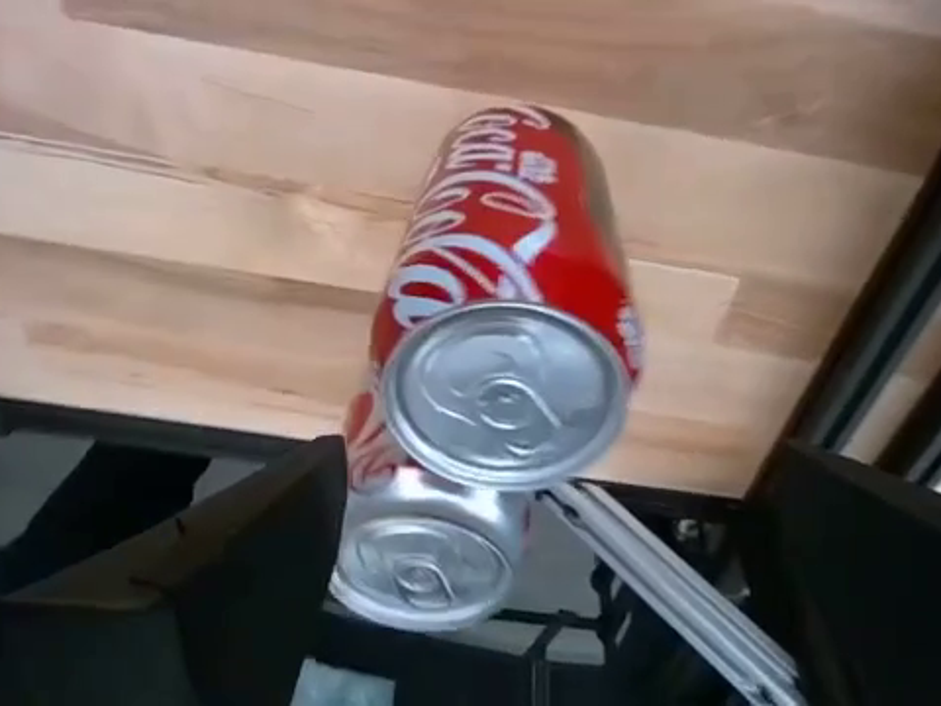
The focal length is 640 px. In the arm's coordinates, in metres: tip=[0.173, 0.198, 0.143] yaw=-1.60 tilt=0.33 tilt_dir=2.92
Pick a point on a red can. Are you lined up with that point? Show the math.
Red can: at (514, 295)
Where the gripper would land: (575, 347)
Gap right in the picture ≈ -0.013 m
Gap up in the picture ≈ 0.011 m
Picture right, in the arm's axes = (cos(yaw), sin(yaw)) = (cos(-1.60), sin(-1.60)) = (-0.029, -1.000)
Picture up, in the arm's axes = (-sin(yaw), cos(yaw)) = (1.000, -0.029)
Move = gap right × picture right + gap up × picture up = -0.013 × (-0.029, -1.000) + 0.011 × (1.000, -0.029) = (0.011, 0.013) m
Target = tip + move = (0.173, 0.198) + (0.011, 0.013) = (0.184, 0.211) m
Length of the move = √(0.011² + 0.013²) = 0.017 m
Lined up (within 0.02 m)? 0.017 < 0.02, so yes
